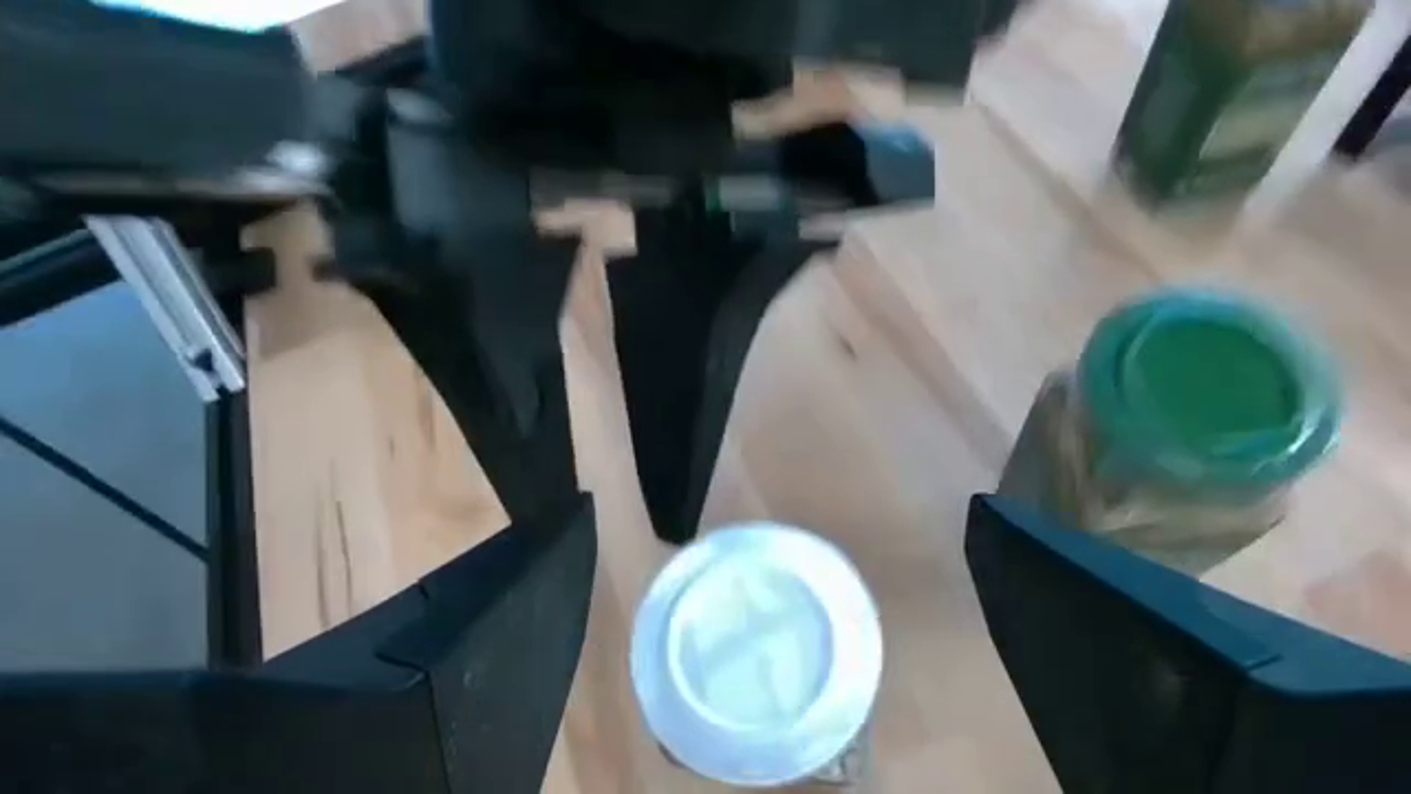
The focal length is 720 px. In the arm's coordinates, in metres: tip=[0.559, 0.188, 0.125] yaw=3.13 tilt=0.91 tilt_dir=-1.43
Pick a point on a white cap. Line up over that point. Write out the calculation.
White cap: pixel (757, 631)
Where the gripper would land: (801, 571)
Offset right in the image ≈ -0.009 m
Offset up in the image ≈ -0.010 m
Image right, in the arm's axes = (cos(yaw), sin(yaw)) = (cos(3.13), sin(3.13)) = (-1.000, 0.012)
Image up, in the arm's axes = (-sin(yaw), cos(yaw)) = (-0.012, -1.000)
Move = offset right * image right + offset up * image up = -0.009 * (-1.000, 0.012) + (-0.010) * (-0.012, -1.000) = (0.009, 0.010) m
New position = tip + move = (0.559, 0.188) + (0.009, 0.010) = (0.568, 0.198) m
Length of the move = sqrt(0.009^2 + 0.010^2) = 0.013 m
Lined up to begin with (within 0.02 m)? 0.013 < 0.02, so yes
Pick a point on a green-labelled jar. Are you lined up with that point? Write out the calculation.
Green-labelled jar: pixel (1178, 431)
Where the gripper would land: (801, 571)
Offset right in the image ≈ 0.071 m
Offset up in the image ≈ 0.023 m
Image right, in the arm's axes = (cos(yaw), sin(yaw)) = (cos(3.13), sin(3.13)) = (-1.000, 0.012)
Image up, in the arm's axes = (-sin(yaw), cos(yaw)) = (-0.012, -1.000)
Move = offset right * image right + offset up * image up = 0.071 * (-1.000, 0.012) + 0.023 * (-0.012, -1.000) = (-0.071, -0.022) m
New position = tip + move = (0.559, 0.188) + (-0.071, -0.022) = (0.488, 0.166) m
Length of the move = sqrt((-0.071)^2 + (-0.022)^2) = 0.074 m
Lined up (within 0.02 m)? 0.074 >= 0.02, so no
